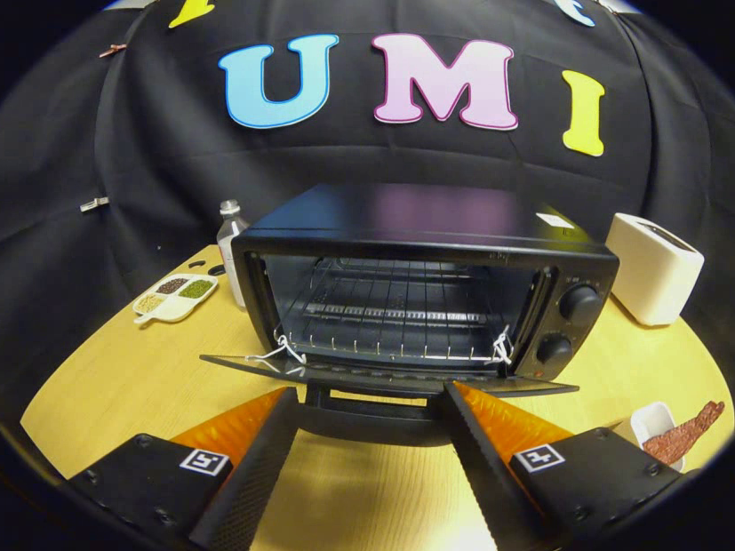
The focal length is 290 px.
Guess how far the surface at (604,240) is from the lens. Give it in meters. A rough figure will do. Number only.
Answer: 0.71
Find the distance between the wooden table located at (147,369) and the camera. Give it in meters. A rough figure will do. Number only.
Answer: 0.32
Find the depth of the surface at (189,350). Give it in meters. A rough figure will do. Number only.
Answer: 0.36
